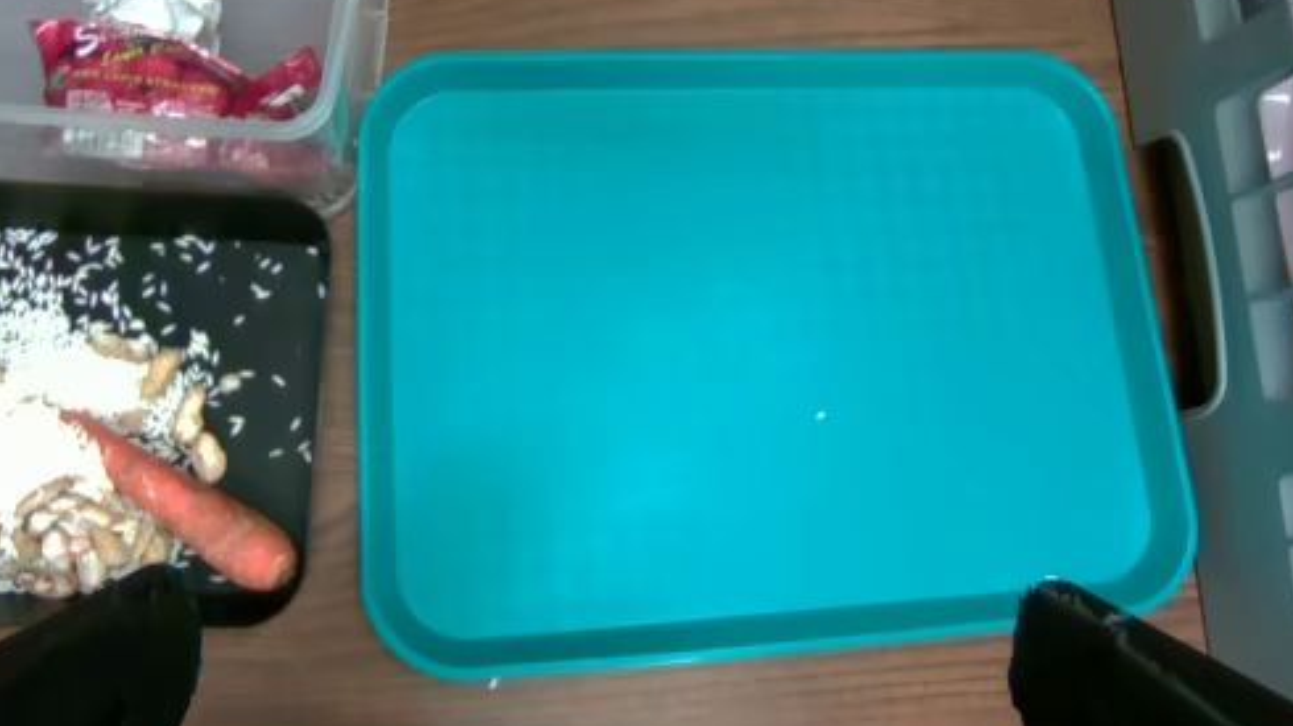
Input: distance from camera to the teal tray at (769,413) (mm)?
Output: 430 mm.
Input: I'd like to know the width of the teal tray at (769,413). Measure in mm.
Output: 411 mm.
